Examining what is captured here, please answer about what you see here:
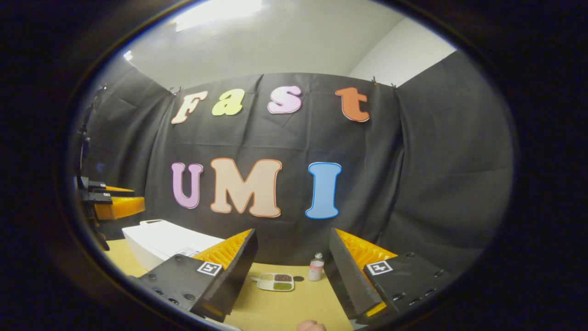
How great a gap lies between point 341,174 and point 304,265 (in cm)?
62.3

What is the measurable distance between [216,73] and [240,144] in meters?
1.664

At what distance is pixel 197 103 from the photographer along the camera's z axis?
2.498 ft

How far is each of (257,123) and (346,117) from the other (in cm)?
48.4

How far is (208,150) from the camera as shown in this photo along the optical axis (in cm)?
71.4

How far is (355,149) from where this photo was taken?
0.718 m

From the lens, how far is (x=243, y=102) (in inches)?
29.56

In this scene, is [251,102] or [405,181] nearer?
[405,181]

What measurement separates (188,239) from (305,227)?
55.5 cm

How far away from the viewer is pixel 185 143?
719mm

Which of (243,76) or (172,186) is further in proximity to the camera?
(243,76)

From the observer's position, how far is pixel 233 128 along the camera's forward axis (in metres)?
0.730

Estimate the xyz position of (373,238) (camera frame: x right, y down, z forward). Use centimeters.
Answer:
(47.8, 47.9, 69.8)

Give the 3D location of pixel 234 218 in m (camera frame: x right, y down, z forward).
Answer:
(-0.315, 0.291, 0.680)

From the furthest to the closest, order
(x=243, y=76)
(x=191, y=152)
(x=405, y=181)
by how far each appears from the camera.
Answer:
(x=243, y=76)
(x=191, y=152)
(x=405, y=181)

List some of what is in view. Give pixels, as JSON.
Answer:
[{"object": "tabletop", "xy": [294, 305]}]

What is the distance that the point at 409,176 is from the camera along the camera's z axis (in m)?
0.595

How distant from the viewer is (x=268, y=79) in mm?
777
